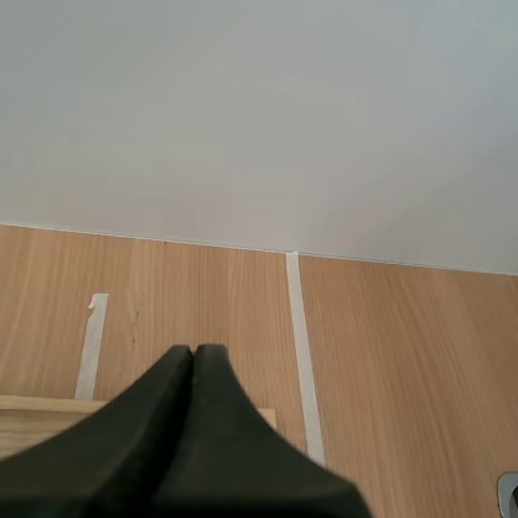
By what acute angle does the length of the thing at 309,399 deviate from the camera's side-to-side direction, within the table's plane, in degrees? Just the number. 86
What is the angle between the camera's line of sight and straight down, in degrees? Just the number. 38
